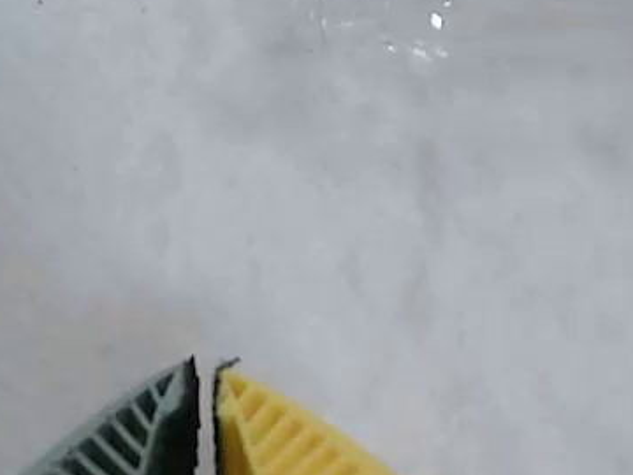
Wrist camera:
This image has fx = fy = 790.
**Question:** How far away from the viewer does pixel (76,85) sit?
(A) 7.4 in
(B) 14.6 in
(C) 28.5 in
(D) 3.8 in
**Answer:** A

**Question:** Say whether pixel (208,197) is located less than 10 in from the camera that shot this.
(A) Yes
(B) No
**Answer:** A

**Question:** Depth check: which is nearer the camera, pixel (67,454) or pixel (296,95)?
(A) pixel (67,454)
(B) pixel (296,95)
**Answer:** A

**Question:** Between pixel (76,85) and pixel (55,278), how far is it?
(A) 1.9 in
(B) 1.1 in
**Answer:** A

